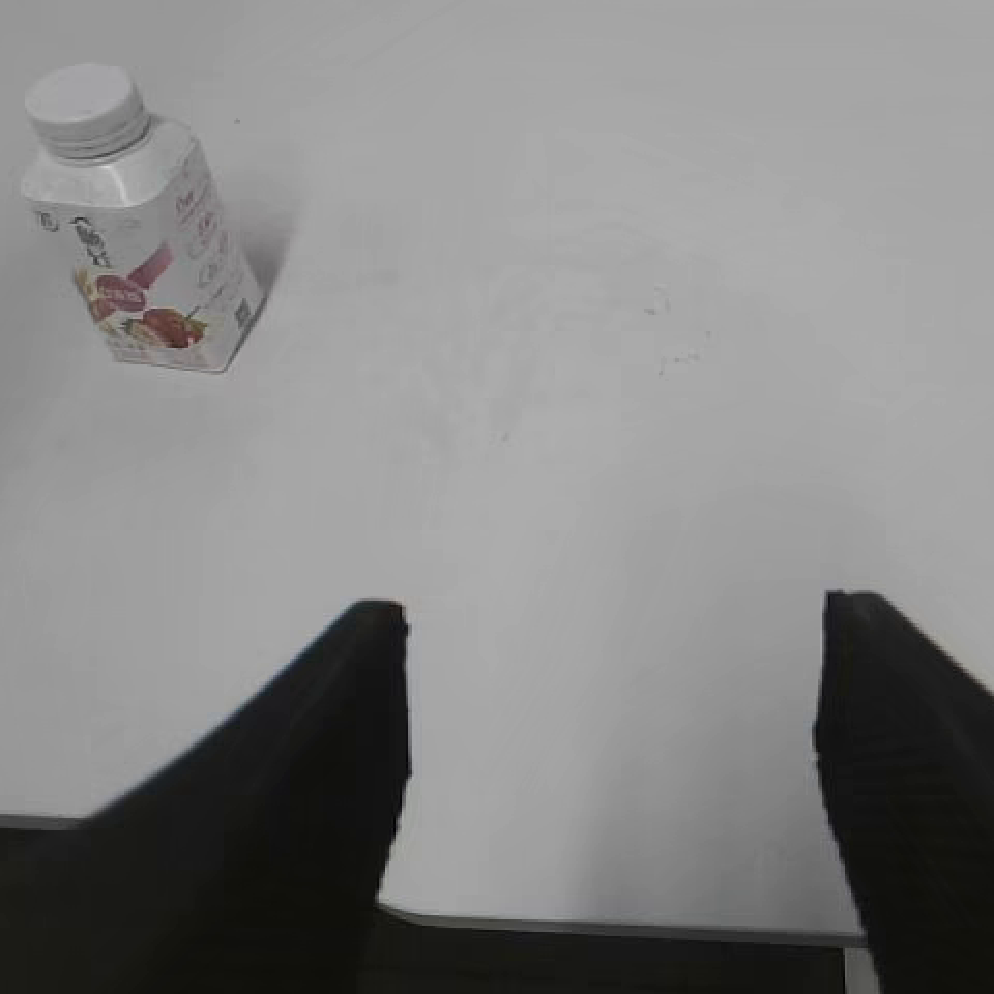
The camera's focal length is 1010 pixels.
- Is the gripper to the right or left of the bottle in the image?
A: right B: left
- A
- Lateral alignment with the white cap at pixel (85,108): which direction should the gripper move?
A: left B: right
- A
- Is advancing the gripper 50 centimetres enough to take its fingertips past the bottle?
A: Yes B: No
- A
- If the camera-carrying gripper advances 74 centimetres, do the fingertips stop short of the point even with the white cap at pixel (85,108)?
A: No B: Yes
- A
